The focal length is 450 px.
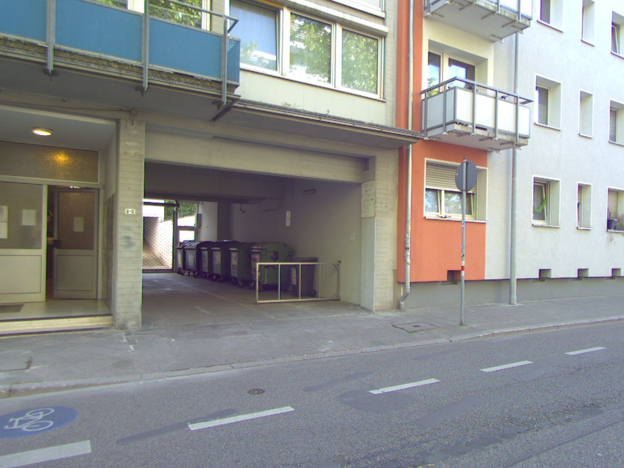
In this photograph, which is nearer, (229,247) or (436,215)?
(436,215)

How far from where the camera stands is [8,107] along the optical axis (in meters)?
7.02

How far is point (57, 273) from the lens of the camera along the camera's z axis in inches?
381

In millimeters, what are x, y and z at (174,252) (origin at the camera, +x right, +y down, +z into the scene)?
(-6465, 834, 21402)

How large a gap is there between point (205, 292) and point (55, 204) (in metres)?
3.94

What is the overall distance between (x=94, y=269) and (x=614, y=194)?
1600 cm

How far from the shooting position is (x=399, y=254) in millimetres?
10168

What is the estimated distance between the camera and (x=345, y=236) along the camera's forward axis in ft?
37.1

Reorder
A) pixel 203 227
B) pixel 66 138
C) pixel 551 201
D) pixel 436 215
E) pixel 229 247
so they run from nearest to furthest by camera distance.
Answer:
pixel 66 138
pixel 436 215
pixel 551 201
pixel 229 247
pixel 203 227

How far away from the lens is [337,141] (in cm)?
964

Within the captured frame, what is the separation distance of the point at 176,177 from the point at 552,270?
11.2 m

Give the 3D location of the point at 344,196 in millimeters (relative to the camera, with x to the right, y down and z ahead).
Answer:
(822, -903, 11386)

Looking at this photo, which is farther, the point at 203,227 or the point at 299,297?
the point at 203,227

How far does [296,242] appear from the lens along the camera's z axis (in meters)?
13.6

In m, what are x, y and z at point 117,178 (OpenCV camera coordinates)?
(-3.20, -0.88, 7.52)

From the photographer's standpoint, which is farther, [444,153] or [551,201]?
[551,201]

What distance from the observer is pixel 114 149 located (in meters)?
7.56

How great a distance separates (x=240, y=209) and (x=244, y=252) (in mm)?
3743

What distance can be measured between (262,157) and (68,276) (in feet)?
15.7

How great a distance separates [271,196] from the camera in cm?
1499

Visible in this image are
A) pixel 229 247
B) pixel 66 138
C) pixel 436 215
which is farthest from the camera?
pixel 229 247

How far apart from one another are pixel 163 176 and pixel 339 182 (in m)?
5.05

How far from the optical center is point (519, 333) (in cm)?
813
